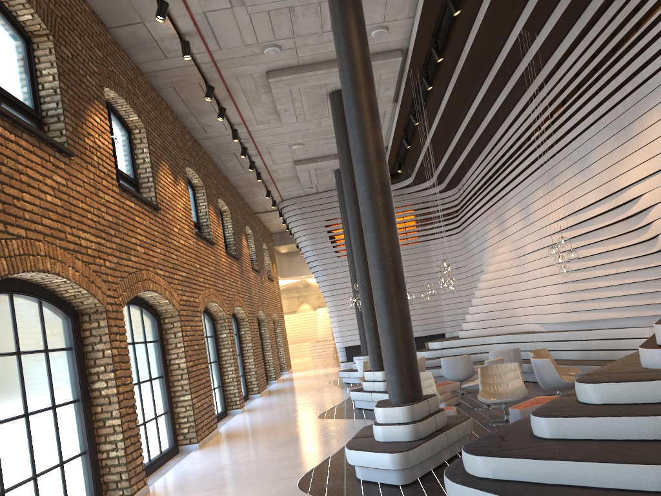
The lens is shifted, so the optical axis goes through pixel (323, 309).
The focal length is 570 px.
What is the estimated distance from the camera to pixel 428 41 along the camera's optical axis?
9.18 m

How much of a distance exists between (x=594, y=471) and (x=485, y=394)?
429 cm

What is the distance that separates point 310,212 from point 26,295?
47.1 feet

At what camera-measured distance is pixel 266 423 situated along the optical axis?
35.5 ft

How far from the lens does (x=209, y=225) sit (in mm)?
12690

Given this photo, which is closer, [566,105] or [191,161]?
[566,105]

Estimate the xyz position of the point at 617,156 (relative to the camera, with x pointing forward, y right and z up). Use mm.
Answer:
(7571, 3905, 2034)

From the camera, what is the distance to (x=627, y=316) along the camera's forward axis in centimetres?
909

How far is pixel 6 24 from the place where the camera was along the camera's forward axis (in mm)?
5723

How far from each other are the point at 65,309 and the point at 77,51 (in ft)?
10.1

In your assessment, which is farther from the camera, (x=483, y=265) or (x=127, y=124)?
(x=483, y=265)

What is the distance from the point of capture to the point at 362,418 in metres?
9.88

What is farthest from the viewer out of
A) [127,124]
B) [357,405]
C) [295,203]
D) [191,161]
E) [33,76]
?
[295,203]

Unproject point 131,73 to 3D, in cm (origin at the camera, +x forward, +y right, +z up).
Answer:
(862, -292, 358)

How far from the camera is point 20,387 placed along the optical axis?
5.17m

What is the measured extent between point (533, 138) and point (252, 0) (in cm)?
577

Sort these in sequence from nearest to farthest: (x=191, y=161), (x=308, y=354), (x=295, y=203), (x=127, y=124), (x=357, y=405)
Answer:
(x=127, y=124)
(x=357, y=405)
(x=191, y=161)
(x=295, y=203)
(x=308, y=354)

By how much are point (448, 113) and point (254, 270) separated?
8505 millimetres

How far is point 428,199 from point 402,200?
0.86 meters

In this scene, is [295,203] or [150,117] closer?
[150,117]

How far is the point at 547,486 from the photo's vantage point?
3786 millimetres

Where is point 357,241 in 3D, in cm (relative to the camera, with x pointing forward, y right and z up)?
(1058, 62, 126)

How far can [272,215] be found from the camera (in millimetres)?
21511
